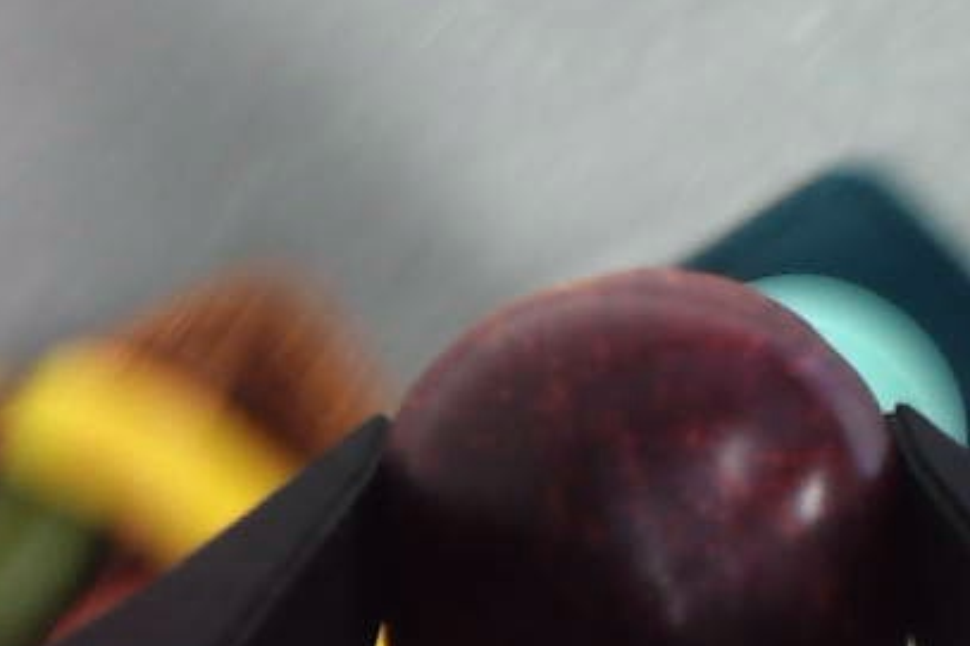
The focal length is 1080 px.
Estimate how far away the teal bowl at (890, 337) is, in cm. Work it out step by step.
Physical size ~ 10.3 cm
Edges: (804, 275), (969, 433)
Size in pixels = sqrt((969 - 804)**2 + (433 - 275)**2) = 228 px
Distance from the camera = focal length * physical size / size in pixels = 1080 * 10.3 / 228 = 48.8 cm
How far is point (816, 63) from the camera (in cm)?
59.7
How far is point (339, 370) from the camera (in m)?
0.41
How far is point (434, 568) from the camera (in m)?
0.10
